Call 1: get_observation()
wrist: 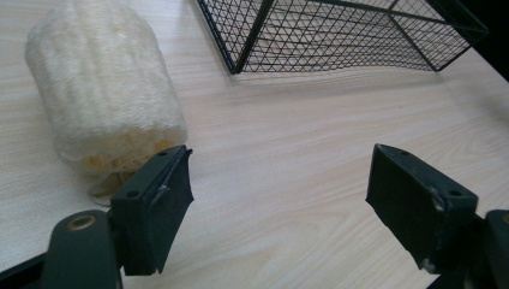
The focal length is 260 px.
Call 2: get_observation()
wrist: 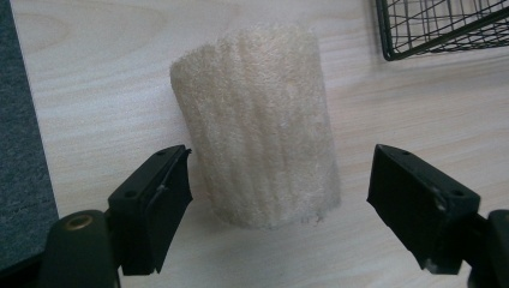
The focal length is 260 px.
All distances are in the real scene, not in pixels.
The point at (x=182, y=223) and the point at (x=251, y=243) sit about 42 millimeters from each other.
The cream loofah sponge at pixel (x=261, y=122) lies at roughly 94 millimeters from the camera.
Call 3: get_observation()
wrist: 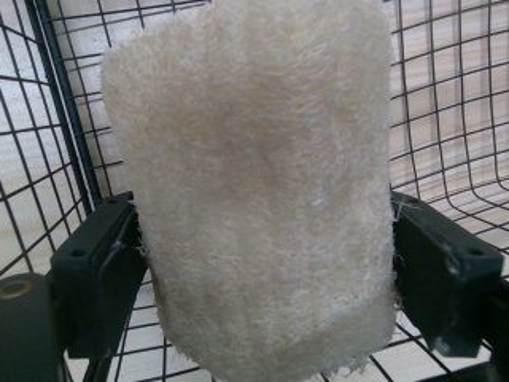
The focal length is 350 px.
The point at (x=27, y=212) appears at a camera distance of 128 millimeters.
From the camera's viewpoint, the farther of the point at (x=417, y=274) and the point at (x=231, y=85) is the point at (x=417, y=274).
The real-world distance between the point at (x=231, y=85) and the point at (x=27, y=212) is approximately 116 millimeters.
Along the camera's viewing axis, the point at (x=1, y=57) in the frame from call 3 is 115 millimeters out.
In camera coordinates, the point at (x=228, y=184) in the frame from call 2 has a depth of 101 millimeters.
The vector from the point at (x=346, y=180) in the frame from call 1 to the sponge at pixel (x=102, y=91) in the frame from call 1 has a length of 187 millimeters.
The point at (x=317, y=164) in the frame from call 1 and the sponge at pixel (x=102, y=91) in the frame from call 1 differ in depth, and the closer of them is the sponge at pixel (x=102, y=91) in the frame from call 1.
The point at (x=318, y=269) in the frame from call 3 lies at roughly 65 millimeters from the camera.
